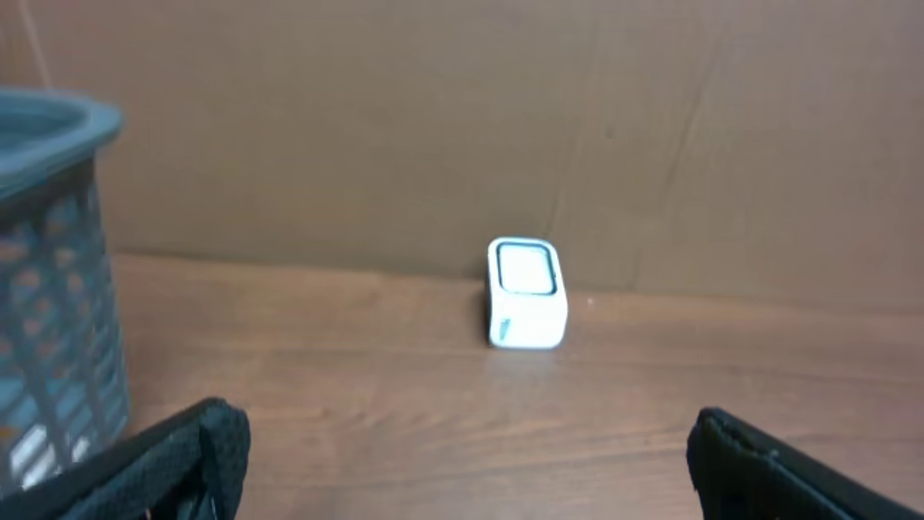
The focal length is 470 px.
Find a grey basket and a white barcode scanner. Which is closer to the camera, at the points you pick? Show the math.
Grey basket: pixel (62, 361), depth ≈ 28.5 cm
White barcode scanner: pixel (527, 311), depth ≈ 53.9 cm
Comparison: 28.5 < 53.9
Answer: grey basket
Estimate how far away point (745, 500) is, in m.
0.079
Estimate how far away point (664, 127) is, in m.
0.589
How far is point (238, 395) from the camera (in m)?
0.458
